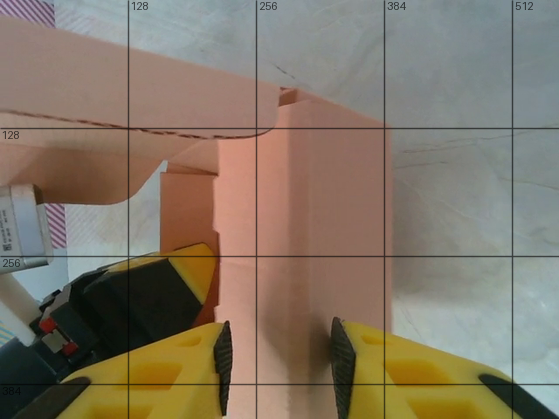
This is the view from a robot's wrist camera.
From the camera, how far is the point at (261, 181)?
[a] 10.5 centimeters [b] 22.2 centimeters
[a] 10.5 centimeters
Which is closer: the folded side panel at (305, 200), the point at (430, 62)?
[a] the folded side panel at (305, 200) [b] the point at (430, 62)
[a] the folded side panel at (305, 200)
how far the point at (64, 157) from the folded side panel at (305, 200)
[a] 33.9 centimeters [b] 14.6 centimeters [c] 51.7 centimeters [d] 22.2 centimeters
[b] 14.6 centimeters
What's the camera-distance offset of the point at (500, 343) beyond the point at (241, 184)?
2.0 centimeters.
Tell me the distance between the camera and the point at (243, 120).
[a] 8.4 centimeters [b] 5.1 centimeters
[a] 8.4 centimeters
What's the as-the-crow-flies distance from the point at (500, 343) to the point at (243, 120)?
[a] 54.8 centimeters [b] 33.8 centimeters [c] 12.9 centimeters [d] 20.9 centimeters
[c] 12.9 centimeters
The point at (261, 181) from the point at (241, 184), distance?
0.9 centimeters.
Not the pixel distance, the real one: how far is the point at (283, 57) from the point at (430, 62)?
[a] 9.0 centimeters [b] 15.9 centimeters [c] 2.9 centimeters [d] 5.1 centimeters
[a] 9.0 centimeters
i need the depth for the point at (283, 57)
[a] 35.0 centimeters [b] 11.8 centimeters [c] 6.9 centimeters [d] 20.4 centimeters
[d] 20.4 centimeters
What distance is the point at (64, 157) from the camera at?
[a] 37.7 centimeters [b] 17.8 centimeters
[b] 17.8 centimeters
